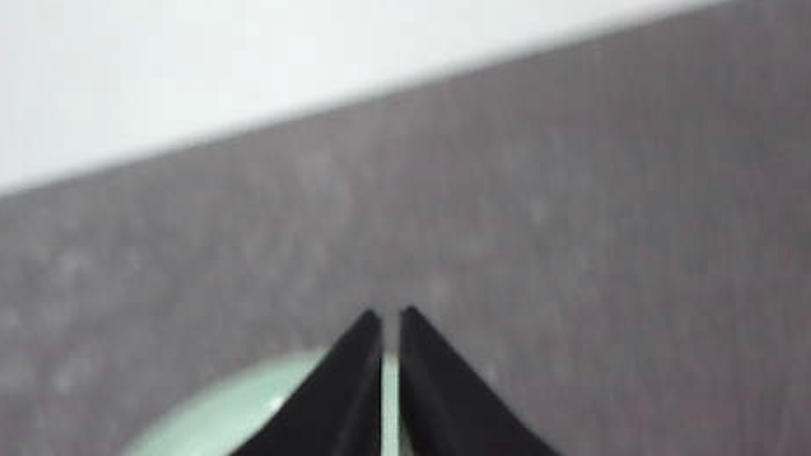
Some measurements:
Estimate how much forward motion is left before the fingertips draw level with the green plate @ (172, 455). 8 in
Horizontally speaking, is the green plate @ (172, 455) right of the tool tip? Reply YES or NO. NO
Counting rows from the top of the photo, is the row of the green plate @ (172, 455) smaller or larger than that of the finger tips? larger
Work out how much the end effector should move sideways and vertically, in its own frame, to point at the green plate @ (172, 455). left by 4 in, then down by 8 in
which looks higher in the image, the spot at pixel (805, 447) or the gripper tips the gripper tips
